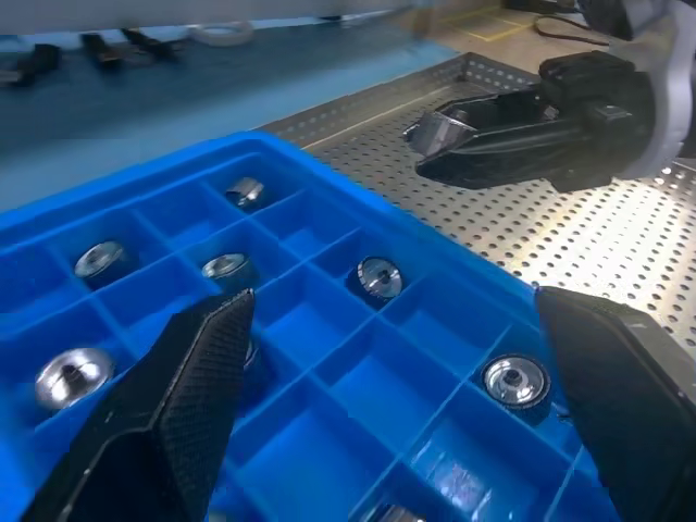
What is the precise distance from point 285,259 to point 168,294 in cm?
7.3

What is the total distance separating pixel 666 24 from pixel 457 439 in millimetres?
205

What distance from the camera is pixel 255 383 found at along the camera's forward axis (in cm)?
21.0

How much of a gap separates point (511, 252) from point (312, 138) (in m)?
0.23

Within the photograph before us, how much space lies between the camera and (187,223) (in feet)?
0.98

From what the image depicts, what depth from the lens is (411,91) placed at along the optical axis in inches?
21.19

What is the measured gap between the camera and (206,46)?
62.3 centimetres

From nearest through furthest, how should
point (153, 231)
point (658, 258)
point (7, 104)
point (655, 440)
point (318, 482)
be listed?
point (655, 440) < point (318, 482) < point (153, 231) < point (658, 258) < point (7, 104)

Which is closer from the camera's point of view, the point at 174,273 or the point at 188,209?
the point at 174,273

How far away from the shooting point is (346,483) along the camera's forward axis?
19.2 cm

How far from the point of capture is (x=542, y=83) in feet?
0.69

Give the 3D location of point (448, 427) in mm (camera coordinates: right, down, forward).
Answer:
(51, 86, 216)

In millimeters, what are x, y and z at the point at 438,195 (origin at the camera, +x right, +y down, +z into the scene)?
(83, -61, 397)

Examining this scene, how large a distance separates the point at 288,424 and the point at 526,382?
124mm

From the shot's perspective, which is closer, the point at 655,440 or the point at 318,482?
the point at 655,440

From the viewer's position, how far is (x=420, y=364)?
221 millimetres

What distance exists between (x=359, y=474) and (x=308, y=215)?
18.0 cm

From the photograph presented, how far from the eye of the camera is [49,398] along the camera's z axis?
0.627ft

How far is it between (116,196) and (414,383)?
21.5cm

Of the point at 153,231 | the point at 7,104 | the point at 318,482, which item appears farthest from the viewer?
the point at 7,104

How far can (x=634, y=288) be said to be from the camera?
0.33 m

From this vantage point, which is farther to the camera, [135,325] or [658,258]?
[658,258]

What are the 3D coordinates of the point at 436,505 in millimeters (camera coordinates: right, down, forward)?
(36, 101, 172)
